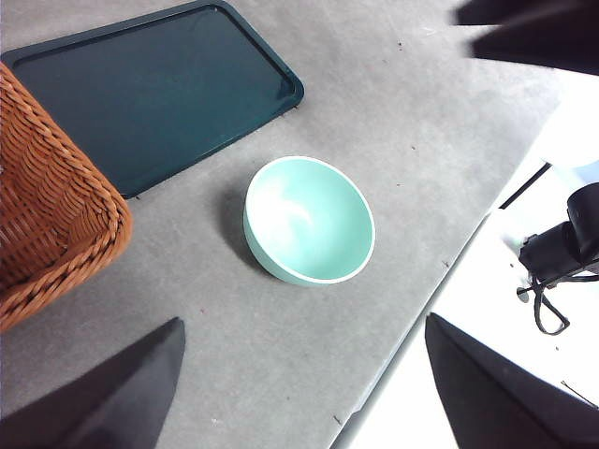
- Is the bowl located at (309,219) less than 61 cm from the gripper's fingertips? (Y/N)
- Y
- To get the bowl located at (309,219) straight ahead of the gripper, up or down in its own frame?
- down
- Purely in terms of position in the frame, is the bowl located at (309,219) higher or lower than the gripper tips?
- higher
